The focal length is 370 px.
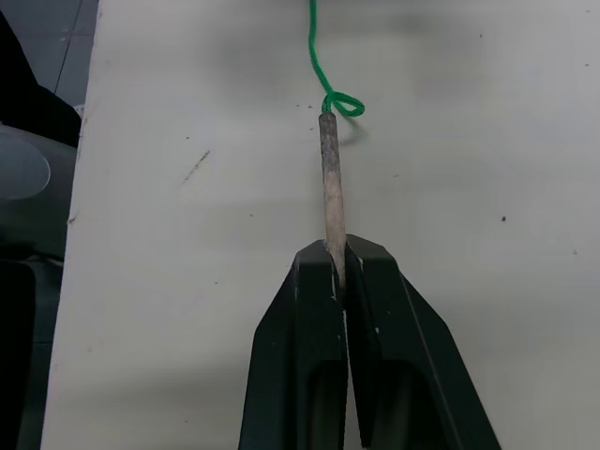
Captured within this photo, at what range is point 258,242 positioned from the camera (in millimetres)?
120

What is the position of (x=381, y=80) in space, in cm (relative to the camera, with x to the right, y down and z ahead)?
(3.4, -5.8, 14.9)

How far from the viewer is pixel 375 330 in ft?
0.207

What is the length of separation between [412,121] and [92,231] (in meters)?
0.122

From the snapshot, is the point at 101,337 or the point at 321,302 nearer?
the point at 321,302

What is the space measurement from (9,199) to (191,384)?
0.797 ft

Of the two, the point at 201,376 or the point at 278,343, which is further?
the point at 201,376

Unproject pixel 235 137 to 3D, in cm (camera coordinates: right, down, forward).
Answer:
(-2.4, -3.1, 13.6)

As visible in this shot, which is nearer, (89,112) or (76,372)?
(76,372)

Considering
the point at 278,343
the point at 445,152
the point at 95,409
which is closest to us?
the point at 278,343

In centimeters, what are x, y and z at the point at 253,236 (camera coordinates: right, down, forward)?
(-1.5, 0.5, 12.0)

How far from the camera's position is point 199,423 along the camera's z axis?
0.098 meters

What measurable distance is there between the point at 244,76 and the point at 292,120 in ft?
0.097

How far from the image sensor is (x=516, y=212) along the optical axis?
0.418 feet

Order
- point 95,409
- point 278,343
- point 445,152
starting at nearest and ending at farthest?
point 278,343 → point 95,409 → point 445,152

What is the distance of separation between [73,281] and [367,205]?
98 mm

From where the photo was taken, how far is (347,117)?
5.53 inches

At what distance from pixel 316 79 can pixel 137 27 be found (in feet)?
0.274

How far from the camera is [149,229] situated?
0.397 ft

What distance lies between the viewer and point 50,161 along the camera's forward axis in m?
0.283

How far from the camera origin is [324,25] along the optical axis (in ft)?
0.527

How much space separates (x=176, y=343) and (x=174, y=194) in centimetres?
5.0

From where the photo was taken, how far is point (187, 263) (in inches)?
4.58
